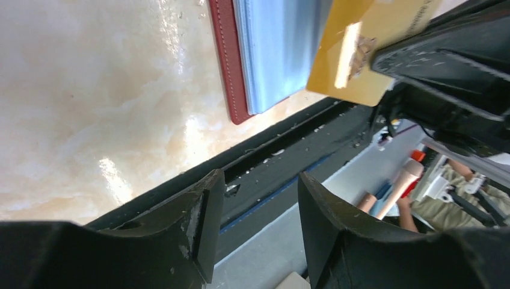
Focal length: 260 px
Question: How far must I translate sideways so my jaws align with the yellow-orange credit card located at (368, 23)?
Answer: right 2.5 in

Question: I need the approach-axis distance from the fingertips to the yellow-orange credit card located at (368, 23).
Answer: 2.6 in

